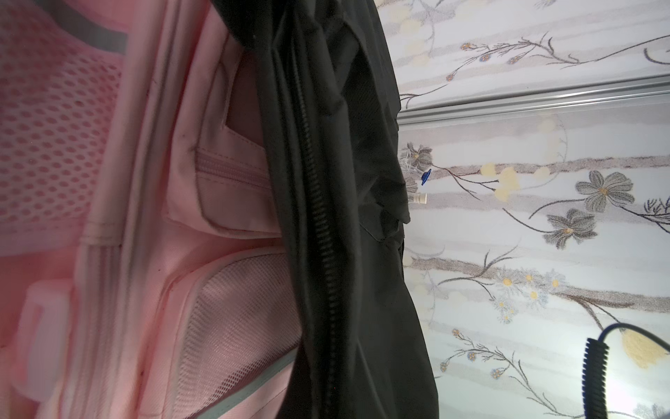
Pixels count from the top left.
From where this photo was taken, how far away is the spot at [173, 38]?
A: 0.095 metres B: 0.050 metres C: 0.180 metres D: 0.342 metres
A
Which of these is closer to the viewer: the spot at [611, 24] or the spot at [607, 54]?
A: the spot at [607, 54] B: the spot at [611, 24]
B
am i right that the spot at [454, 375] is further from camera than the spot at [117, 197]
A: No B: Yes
B
